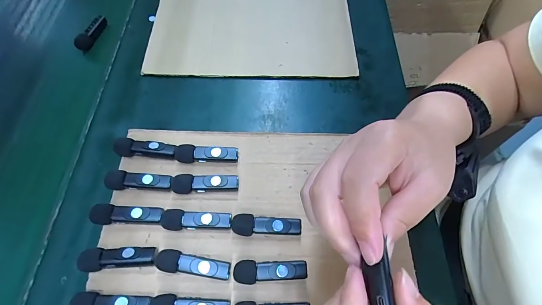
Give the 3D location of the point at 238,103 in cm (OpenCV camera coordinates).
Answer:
(-4.3, -6.4, 38.8)

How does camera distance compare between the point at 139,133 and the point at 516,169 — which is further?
the point at 139,133

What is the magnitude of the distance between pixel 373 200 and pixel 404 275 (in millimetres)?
45

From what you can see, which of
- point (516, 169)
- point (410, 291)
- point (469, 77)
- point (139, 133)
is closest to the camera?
point (410, 291)

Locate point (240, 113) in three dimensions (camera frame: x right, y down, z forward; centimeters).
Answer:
(-3.9, -5.1, 38.0)

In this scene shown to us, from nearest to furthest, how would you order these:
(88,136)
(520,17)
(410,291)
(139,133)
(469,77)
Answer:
1. (410,291)
2. (469,77)
3. (139,133)
4. (88,136)
5. (520,17)

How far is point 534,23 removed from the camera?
0.846 feet

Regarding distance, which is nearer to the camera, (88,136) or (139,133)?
(139,133)

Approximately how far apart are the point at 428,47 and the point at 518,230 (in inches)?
25.65

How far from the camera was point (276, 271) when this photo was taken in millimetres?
256

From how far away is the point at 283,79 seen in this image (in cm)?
40.4

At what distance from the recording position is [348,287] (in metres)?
0.154

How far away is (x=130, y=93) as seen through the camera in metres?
0.386

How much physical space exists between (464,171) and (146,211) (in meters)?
0.292

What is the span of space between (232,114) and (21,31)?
0.411 metres

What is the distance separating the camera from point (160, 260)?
26.1cm

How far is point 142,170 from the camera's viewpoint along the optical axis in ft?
1.043

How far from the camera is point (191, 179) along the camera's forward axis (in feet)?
0.972

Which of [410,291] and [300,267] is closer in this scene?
[410,291]

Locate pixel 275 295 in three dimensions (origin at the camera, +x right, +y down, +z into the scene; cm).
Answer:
(0.4, 12.8, 26.4)

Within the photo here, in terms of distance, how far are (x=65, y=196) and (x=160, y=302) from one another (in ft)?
0.576

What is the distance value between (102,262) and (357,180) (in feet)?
0.758

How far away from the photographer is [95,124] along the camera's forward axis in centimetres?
37.5
